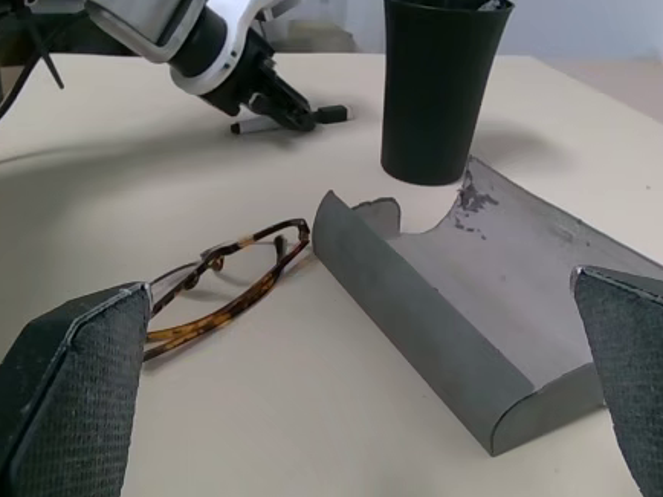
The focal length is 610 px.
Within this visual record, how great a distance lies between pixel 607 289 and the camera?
9.5 centimetres

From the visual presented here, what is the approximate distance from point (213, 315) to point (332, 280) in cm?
7.0

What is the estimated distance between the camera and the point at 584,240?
29.9 cm

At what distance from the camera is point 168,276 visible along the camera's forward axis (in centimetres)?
30.3

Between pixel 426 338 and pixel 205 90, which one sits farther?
pixel 205 90

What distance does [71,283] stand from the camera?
292mm

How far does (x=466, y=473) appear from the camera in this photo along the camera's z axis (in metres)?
0.214

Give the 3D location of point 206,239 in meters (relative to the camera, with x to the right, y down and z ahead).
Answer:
(-0.070, -0.006, 0.338)

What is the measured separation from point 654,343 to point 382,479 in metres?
0.146

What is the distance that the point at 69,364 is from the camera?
0.221ft

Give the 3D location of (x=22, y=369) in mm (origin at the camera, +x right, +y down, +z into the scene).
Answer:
(-34, 13, 65)

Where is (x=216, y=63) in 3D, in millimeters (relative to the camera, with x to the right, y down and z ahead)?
(-78, -126, 409)

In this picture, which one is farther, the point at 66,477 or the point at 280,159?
the point at 280,159

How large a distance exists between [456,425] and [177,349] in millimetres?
119

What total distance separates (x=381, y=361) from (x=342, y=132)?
276 millimetres

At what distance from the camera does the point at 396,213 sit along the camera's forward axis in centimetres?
34.3

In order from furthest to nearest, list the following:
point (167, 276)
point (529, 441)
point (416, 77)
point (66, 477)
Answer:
point (416, 77)
point (167, 276)
point (529, 441)
point (66, 477)

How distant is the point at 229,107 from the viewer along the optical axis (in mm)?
450

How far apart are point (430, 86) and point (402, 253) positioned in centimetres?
11.6

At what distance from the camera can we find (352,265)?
295 mm

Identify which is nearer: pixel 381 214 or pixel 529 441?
pixel 529 441

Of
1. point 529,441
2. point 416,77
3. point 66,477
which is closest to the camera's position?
point 66,477

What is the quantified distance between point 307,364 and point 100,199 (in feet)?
0.624
